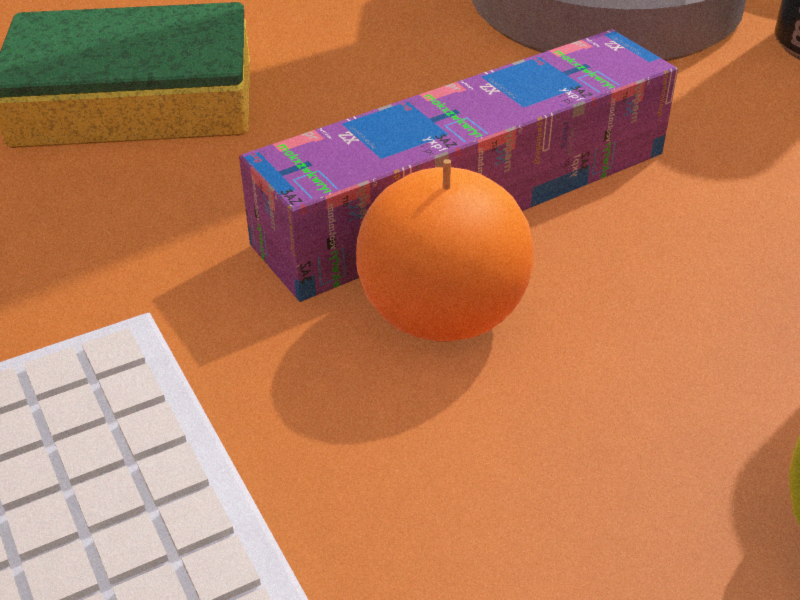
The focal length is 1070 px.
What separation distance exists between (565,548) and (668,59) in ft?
0.96

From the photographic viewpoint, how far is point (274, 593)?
283mm

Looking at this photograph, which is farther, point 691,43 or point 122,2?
point 122,2

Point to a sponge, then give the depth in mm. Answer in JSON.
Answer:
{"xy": [124, 75], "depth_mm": 453}

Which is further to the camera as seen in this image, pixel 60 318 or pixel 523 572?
pixel 60 318

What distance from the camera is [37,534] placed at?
0.29 metres

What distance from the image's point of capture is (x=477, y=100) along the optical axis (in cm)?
41.5

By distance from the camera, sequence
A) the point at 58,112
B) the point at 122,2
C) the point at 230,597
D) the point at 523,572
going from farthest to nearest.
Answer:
the point at 122,2
the point at 58,112
the point at 523,572
the point at 230,597

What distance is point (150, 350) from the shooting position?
35.2cm

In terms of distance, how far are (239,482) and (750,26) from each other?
38.1 cm

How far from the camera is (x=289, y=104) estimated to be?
495 millimetres

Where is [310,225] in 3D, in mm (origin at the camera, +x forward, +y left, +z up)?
(371, 31, 26)

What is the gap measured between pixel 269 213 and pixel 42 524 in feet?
0.45

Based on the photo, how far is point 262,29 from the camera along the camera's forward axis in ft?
1.80

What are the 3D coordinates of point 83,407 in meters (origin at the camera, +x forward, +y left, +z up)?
(0.329, 0.097, -0.033)

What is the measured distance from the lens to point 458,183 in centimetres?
35.0

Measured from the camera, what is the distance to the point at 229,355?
370mm

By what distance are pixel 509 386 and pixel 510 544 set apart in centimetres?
6.4
